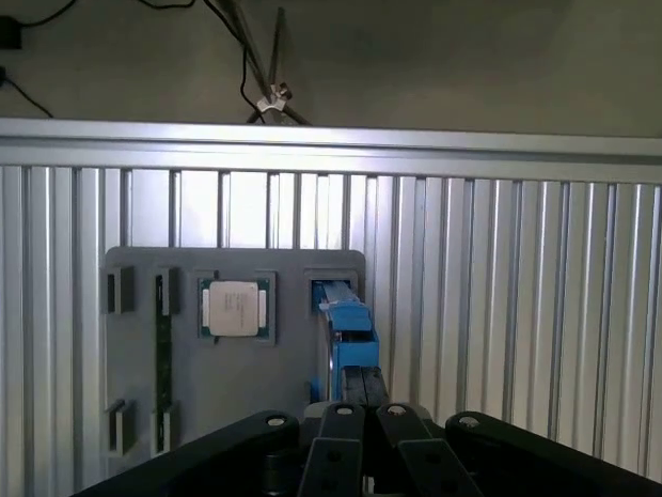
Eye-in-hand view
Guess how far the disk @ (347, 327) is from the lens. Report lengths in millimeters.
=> 177
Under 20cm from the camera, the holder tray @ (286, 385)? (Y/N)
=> N
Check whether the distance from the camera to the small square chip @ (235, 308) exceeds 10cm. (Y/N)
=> Y
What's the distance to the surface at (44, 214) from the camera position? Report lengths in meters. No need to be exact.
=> 0.33
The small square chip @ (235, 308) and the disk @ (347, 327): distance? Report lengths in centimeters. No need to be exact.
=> 16
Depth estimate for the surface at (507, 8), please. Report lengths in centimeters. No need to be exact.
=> 117
